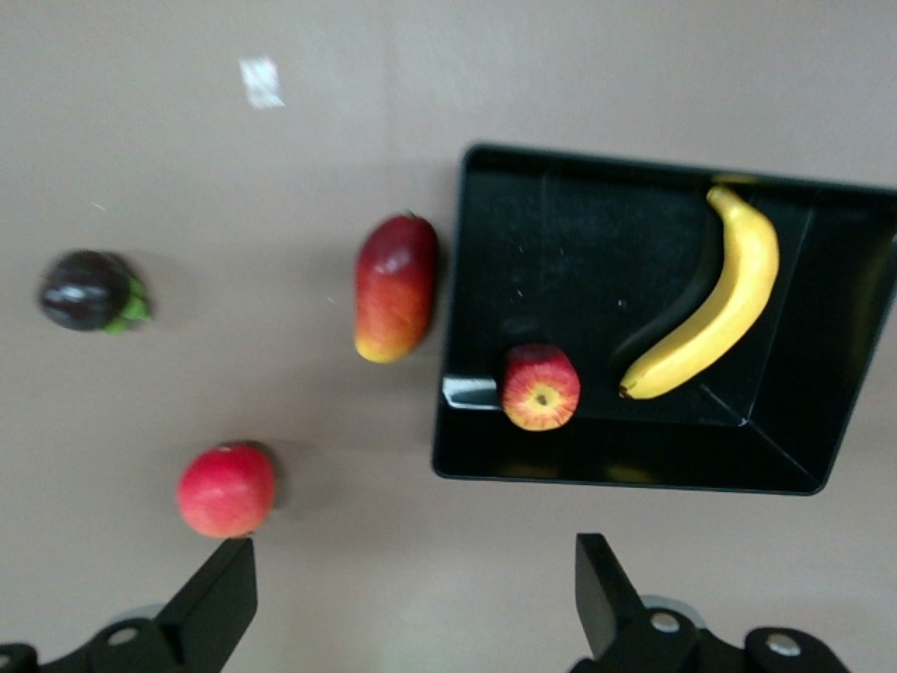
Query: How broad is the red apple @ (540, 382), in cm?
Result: 6.3 cm
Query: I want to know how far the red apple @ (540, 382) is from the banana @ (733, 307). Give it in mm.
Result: 172 mm
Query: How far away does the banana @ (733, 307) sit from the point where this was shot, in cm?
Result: 44.4 cm
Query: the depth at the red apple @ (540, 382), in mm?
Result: 431 mm
